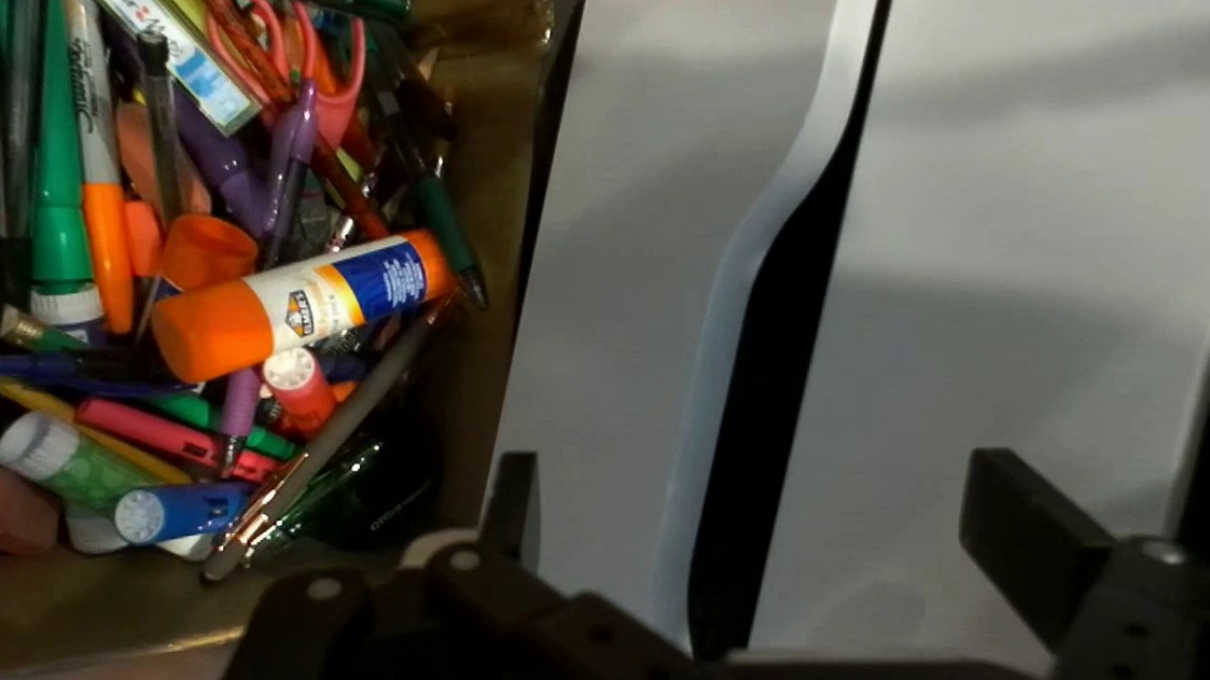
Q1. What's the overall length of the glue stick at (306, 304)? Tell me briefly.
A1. About 4.0 inches.

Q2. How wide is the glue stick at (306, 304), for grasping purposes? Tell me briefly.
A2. Approximately 1.1 inches.

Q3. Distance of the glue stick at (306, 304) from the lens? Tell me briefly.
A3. About 10.2 inches.

